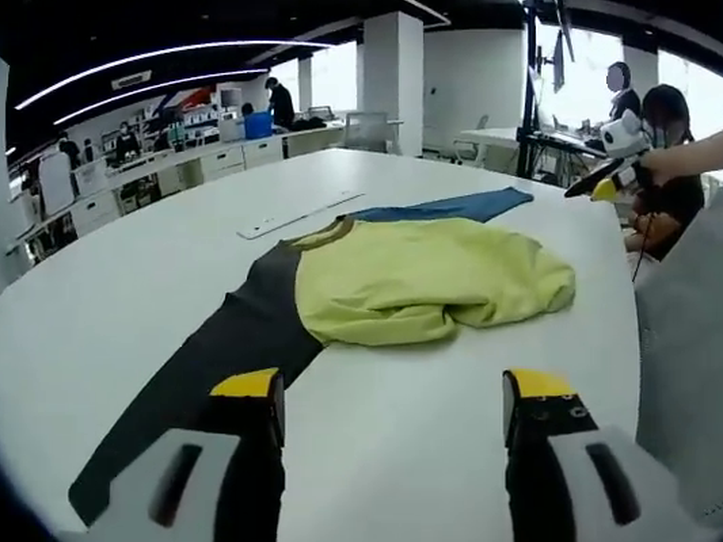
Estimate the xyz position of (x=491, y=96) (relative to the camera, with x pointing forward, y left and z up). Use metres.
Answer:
(3.769, -2.126, 2.913)

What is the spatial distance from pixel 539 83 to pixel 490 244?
2.830ft

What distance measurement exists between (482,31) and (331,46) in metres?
3.063

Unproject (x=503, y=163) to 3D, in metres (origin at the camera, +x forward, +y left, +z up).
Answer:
(2.125, -1.220, 0.928)

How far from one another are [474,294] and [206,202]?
70.7 centimetres

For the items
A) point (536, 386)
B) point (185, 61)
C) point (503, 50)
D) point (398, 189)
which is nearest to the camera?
point (536, 386)

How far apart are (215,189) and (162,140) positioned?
532.8 centimetres

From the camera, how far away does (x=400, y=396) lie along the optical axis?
8.28 inches

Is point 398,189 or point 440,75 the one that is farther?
point 440,75

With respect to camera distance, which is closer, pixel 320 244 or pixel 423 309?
pixel 423 309

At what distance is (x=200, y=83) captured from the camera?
189.45 inches

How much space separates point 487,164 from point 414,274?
95.59 inches

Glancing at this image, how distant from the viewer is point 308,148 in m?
2.774

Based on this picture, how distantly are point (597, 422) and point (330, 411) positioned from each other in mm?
219

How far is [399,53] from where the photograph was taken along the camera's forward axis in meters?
3.360

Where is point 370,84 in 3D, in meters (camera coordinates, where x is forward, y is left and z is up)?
(3.902, -0.087, 2.988)

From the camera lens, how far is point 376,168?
0.846 metres

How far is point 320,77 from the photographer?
16.647 ft

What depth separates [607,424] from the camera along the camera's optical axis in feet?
0.463

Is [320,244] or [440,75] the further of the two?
[440,75]

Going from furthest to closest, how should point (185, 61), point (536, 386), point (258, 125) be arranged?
point (185, 61), point (258, 125), point (536, 386)

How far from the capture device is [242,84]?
5435mm

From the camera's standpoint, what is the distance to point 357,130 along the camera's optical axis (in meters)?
2.818
